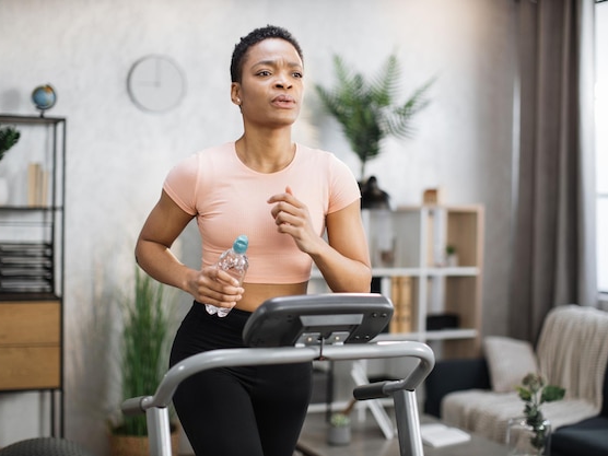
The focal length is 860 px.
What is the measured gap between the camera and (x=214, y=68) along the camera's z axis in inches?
189

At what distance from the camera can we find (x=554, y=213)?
5.24m

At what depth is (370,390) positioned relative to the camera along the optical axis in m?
1.99

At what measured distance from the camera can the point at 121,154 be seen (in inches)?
183

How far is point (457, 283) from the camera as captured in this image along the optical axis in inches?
212

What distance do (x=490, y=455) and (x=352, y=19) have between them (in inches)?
106

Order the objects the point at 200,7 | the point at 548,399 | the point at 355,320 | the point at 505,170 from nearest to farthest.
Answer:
the point at 355,320, the point at 548,399, the point at 200,7, the point at 505,170

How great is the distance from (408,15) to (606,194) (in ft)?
5.26

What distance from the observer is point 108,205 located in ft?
15.2

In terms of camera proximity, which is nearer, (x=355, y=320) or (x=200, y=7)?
(x=355, y=320)

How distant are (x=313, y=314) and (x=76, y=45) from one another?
11.2ft

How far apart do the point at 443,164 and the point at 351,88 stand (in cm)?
89

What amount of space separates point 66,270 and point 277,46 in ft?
9.84

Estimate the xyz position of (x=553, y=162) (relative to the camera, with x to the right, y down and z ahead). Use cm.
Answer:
(152, -40, 523)

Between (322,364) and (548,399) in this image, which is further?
(322,364)

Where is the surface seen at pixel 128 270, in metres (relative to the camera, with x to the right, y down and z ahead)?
(-0.95, 0.23, 4.67)

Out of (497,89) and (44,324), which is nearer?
(44,324)

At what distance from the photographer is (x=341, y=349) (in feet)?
5.34

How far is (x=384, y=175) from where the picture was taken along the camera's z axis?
5262 millimetres

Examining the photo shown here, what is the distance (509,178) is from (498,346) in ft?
4.08

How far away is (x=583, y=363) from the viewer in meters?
4.57

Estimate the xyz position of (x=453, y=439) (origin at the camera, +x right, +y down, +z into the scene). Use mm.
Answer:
(669, 946, 3872)

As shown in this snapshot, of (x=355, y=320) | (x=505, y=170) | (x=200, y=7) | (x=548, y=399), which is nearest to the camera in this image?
(x=355, y=320)
